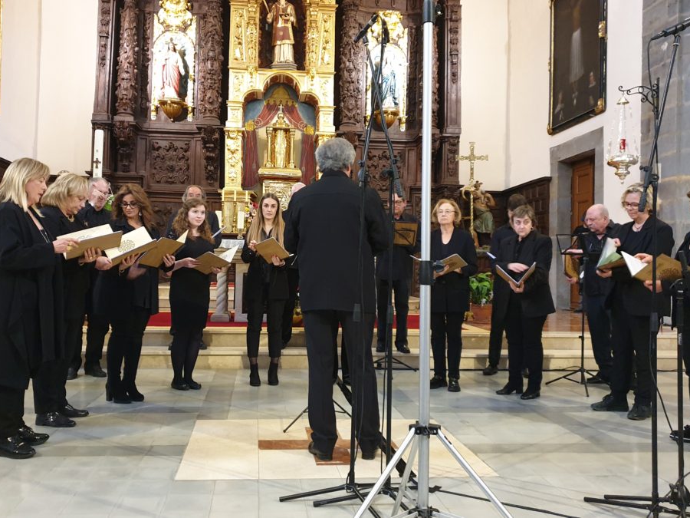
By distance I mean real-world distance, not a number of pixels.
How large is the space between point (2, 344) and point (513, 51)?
39.8 feet

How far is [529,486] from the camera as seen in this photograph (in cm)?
305

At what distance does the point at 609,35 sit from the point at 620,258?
21.6 feet

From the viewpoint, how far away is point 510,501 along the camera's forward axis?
2.83 m

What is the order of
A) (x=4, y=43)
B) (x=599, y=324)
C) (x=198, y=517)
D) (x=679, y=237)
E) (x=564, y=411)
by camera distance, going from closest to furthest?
(x=198, y=517) < (x=564, y=411) < (x=599, y=324) < (x=679, y=237) < (x=4, y=43)

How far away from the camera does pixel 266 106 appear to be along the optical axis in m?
12.6

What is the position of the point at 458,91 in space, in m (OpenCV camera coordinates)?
(2.24, -3.30, 12.53)

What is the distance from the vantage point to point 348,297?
128 inches

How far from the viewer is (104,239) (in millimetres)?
3553

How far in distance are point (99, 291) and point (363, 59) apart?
9412mm

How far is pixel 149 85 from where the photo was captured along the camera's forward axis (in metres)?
12.3

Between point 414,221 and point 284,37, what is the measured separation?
7788 mm

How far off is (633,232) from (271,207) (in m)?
2.76

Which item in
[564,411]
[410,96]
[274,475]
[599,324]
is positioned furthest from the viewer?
[410,96]

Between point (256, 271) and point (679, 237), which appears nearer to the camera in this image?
point (256, 271)

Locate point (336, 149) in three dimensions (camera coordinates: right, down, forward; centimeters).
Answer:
(-5, -58, 333)

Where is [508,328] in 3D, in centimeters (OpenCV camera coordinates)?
(136, 58, 531)

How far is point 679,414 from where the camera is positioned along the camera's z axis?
2606 millimetres

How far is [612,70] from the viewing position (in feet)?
30.8

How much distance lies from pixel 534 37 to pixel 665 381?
8.29 m

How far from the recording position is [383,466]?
3.28 metres

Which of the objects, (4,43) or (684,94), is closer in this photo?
(684,94)

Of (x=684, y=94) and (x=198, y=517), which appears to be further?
(x=684, y=94)
